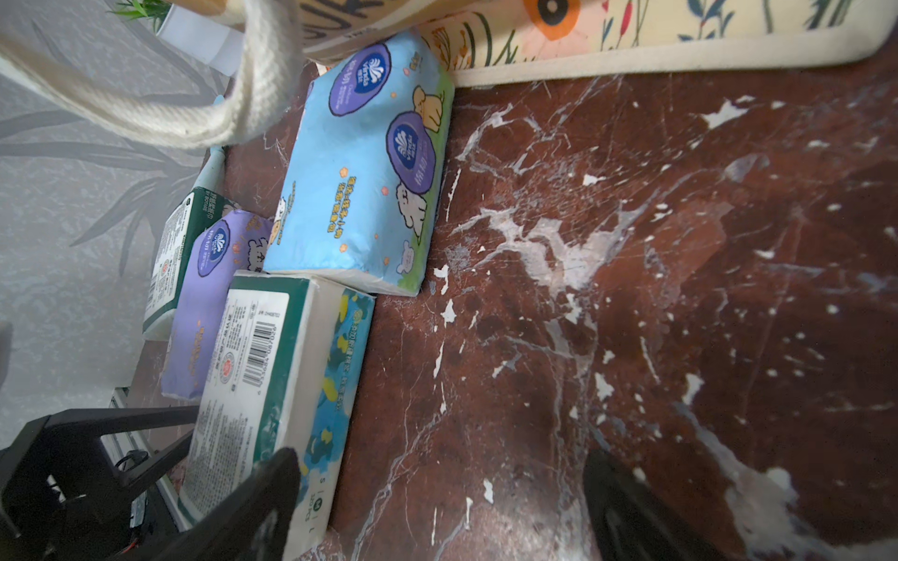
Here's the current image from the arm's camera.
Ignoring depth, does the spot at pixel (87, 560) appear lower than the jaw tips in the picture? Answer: Yes.
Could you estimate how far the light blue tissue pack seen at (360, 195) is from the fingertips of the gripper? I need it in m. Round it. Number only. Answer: 0.12
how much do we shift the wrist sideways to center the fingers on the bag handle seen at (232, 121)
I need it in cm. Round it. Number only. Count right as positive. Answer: -7
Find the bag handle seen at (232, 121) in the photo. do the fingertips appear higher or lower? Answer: Lower.
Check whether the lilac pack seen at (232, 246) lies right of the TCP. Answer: No.
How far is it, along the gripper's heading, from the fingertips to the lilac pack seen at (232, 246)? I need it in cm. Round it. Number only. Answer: 16
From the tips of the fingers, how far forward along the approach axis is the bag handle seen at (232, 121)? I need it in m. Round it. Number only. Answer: 0.05
